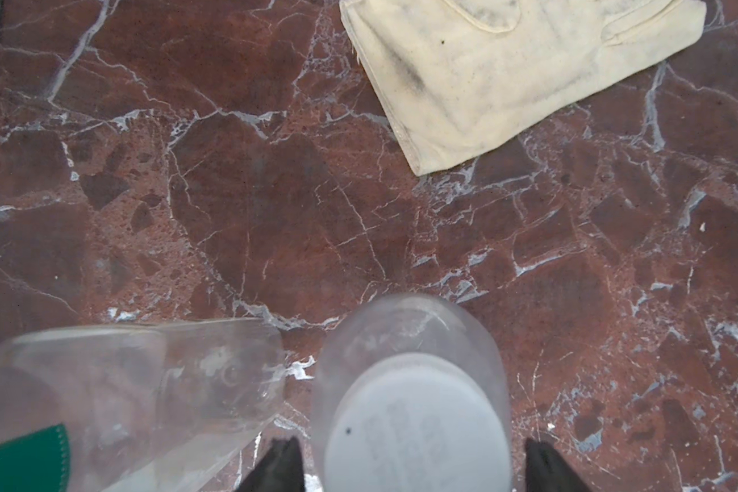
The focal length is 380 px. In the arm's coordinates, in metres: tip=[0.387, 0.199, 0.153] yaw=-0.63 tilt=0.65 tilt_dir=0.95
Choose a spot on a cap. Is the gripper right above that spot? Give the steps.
Cap: pixel (416, 484)
Going straight down, the gripper lands at: (411, 457)
Gap right in the picture: about 0.001 m
Gap up in the picture: about 0.001 m
Picture right, in the arm's axes = (cos(yaw), sin(yaw)) = (cos(-0.63), sin(-0.63)) = (0.808, -0.589)
Picture up, in the arm's axes = (-sin(yaw), cos(yaw)) = (0.589, 0.808)
Move = gap right * picture right + gap up * picture up = 0.001 * (0.808, -0.589) + 0.001 * (0.589, 0.808) = (0.001, 0.000) m
Target = tip + move = (0.387, 0.199) + (0.001, 0.000) = (0.388, 0.199) m
Distance to move = sqrt(0.001^2 + 0.000^2) = 0.001 m
Lined up (within 0.02 m)? 0.001 < 0.02, so yes
